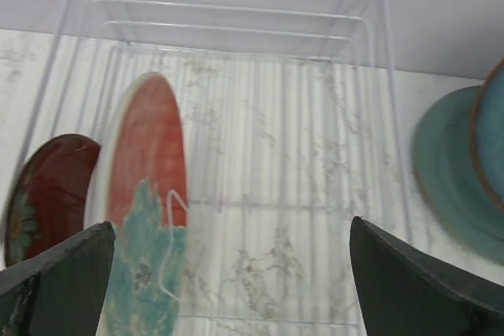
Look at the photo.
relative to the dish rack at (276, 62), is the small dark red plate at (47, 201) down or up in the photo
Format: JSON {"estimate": "down"}
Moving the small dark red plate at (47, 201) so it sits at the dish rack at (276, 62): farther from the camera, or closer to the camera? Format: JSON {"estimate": "farther"}
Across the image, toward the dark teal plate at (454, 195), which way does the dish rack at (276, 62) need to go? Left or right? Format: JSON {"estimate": "right"}
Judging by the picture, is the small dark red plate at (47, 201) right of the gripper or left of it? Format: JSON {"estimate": "left"}
